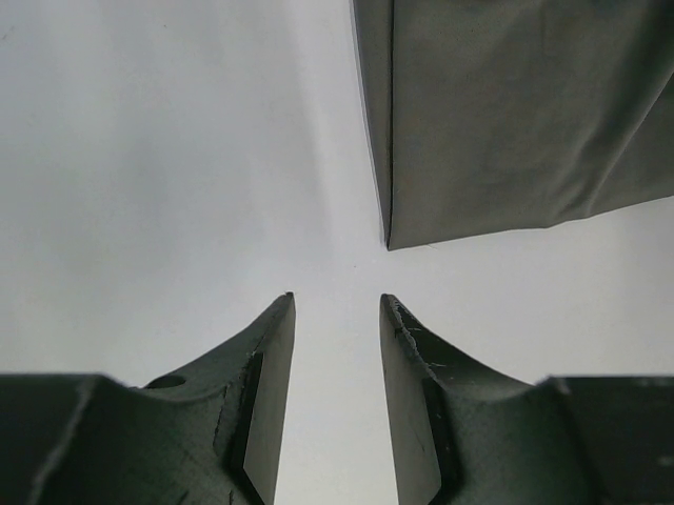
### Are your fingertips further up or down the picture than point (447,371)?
Up

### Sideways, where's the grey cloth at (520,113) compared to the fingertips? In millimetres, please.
Right by 104 millimetres

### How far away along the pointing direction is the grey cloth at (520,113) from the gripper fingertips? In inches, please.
5.0 inches

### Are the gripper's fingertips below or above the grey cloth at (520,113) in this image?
Below

